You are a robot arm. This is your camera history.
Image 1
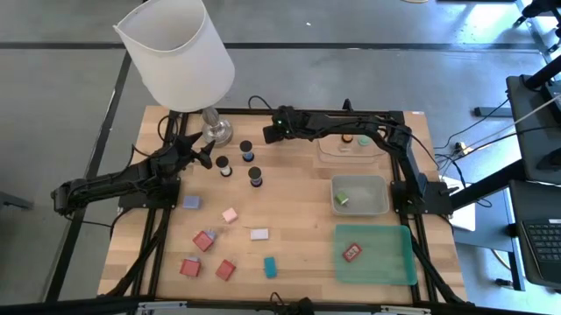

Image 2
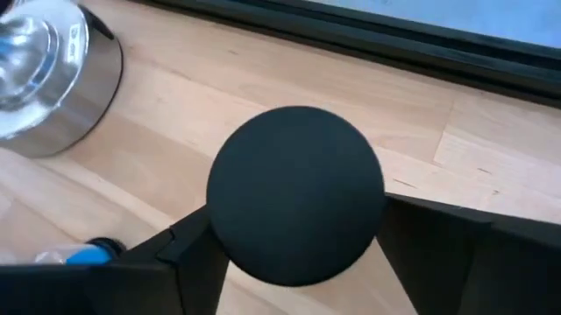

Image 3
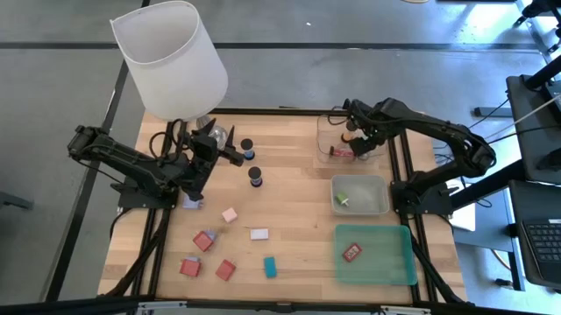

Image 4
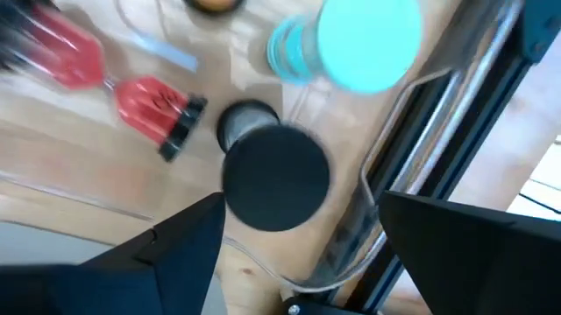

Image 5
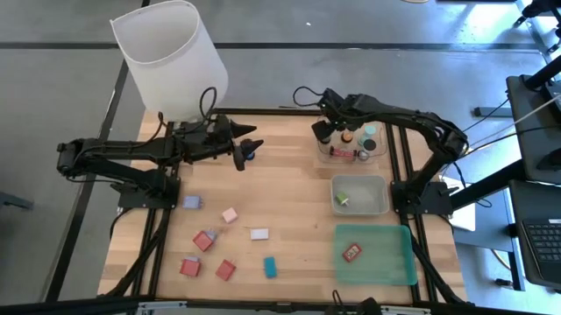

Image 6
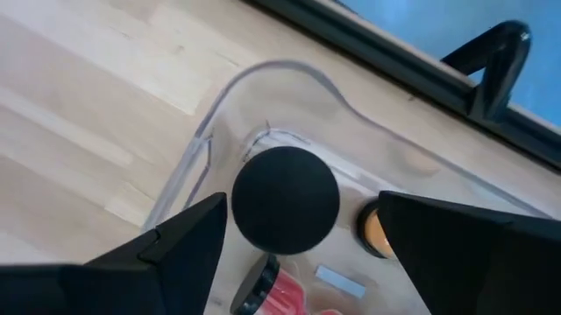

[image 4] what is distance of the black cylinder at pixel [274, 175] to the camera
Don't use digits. five inches
